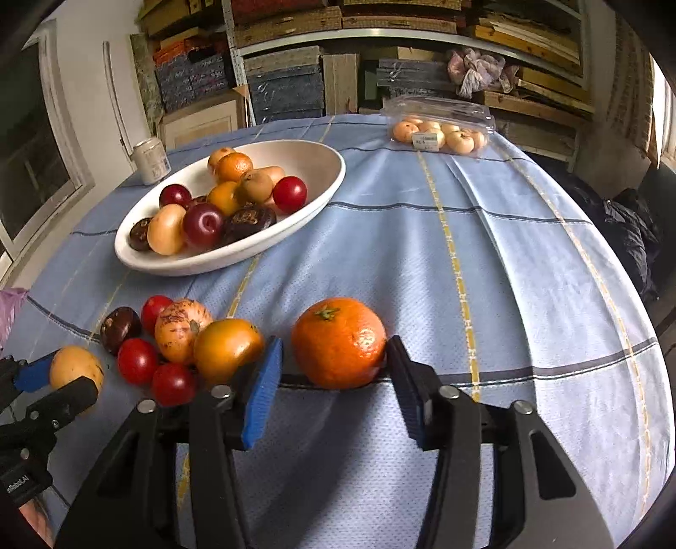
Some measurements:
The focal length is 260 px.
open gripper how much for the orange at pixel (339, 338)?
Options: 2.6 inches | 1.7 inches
1.7 inches
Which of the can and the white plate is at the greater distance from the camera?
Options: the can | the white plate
the can
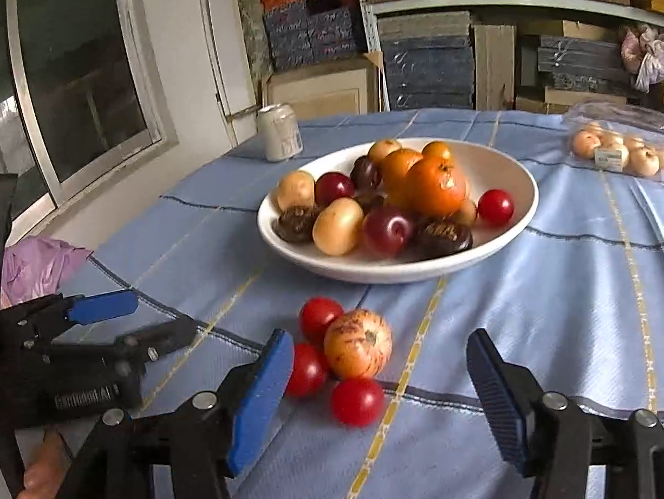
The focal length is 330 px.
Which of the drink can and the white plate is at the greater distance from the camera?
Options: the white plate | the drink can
the drink can
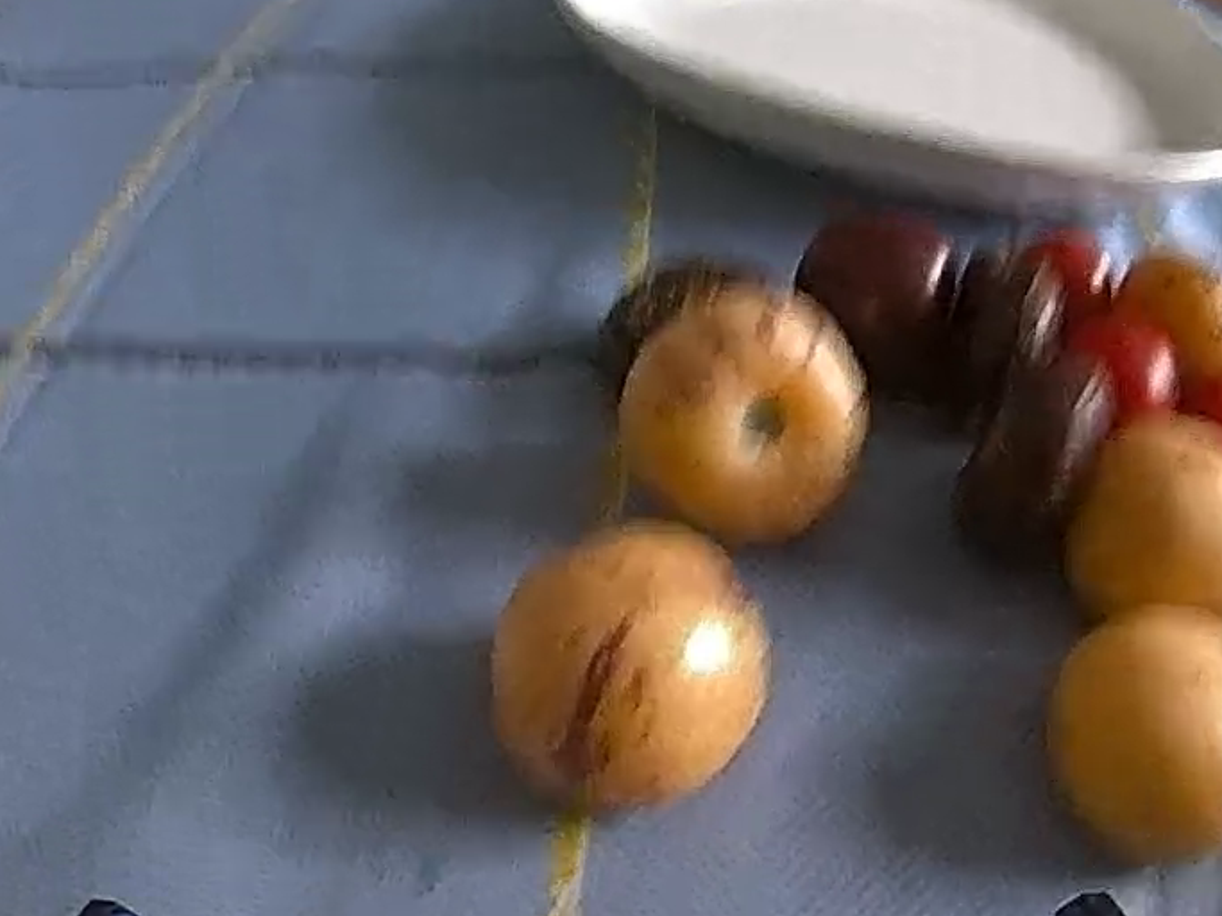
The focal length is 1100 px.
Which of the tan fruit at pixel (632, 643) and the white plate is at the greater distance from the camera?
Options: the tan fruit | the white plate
the white plate
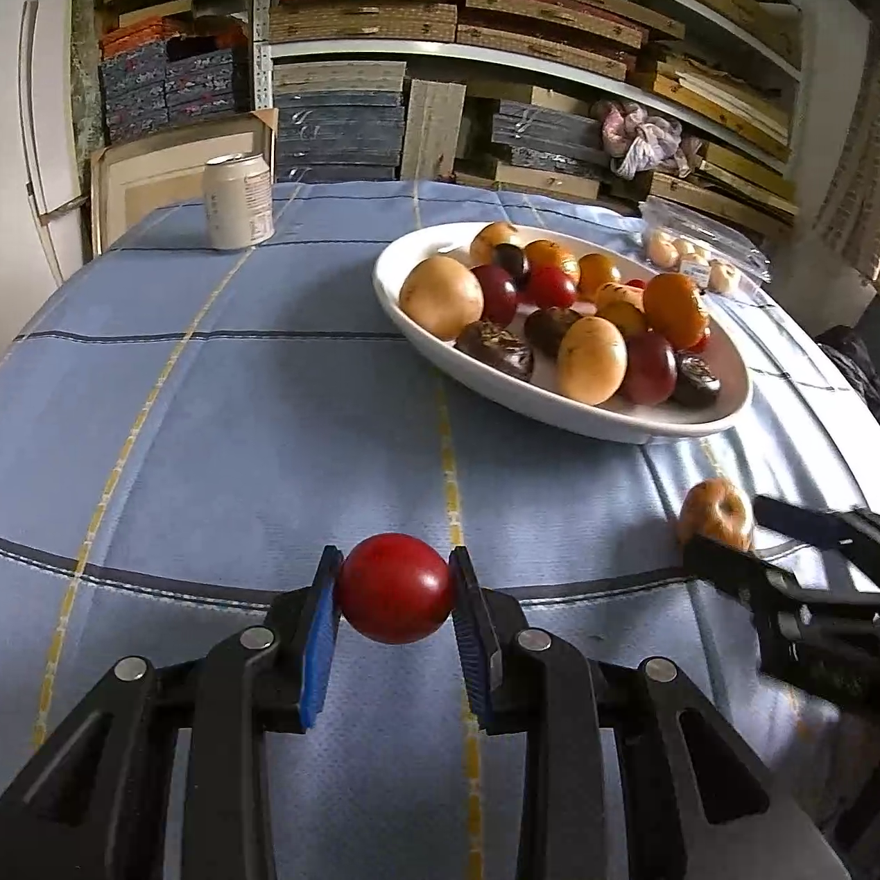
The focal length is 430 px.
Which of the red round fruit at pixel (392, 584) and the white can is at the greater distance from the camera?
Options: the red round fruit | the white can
the white can
